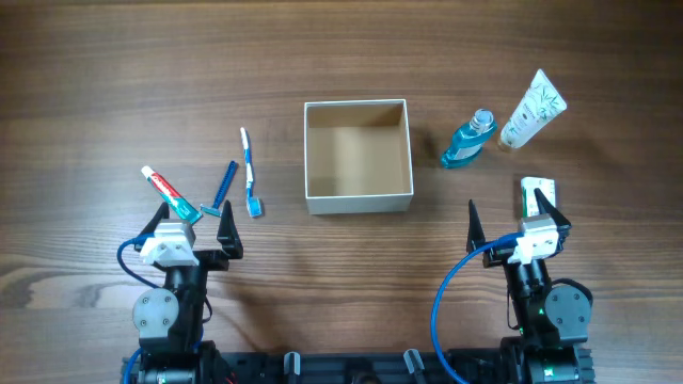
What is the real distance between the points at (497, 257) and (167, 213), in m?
0.498
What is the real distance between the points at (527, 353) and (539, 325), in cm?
5.1
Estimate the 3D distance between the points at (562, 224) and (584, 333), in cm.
16.3
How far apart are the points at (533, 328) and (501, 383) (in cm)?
12.9
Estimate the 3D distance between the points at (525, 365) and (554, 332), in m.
0.077
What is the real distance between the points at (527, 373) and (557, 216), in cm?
22.1
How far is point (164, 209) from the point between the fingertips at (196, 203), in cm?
4.9
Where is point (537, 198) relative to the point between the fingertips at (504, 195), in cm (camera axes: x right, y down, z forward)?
4.9, 0.5, -0.3
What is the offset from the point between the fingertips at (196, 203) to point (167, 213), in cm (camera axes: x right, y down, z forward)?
-4.7, 1.7, 0.4
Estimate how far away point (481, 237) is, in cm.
69.3
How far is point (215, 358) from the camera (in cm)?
69.7
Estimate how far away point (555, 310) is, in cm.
58.5
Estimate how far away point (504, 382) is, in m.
0.727
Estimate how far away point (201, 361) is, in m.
0.640
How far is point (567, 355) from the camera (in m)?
0.643
